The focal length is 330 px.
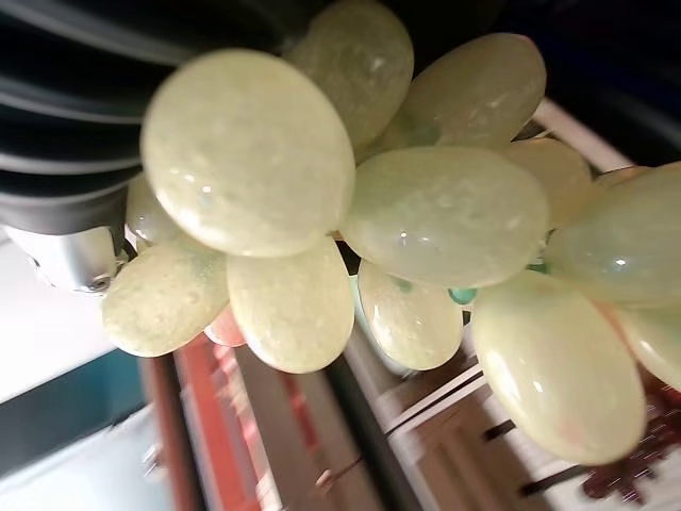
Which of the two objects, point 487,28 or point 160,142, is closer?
point 160,142

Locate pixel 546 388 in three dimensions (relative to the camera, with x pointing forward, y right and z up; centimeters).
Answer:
(6.4, 4.2, -2.2)

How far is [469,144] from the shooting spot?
0.08 m

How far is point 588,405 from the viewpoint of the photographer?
61 mm

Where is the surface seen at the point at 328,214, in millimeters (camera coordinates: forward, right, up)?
(61, 1, 10)

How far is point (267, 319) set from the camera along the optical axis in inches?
2.81

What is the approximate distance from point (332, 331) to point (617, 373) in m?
0.06

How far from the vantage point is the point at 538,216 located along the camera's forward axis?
6.1 cm

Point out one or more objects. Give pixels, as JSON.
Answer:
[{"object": "green grapes", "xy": [426, 213]}]

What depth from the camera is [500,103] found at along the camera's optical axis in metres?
0.07

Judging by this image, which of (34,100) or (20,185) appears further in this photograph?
(20,185)

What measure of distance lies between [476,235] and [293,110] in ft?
0.12

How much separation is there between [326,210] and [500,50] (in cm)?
5.6

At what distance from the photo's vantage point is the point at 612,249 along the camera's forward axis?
0.06m

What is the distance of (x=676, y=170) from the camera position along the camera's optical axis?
0.204 ft

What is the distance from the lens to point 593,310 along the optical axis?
69mm
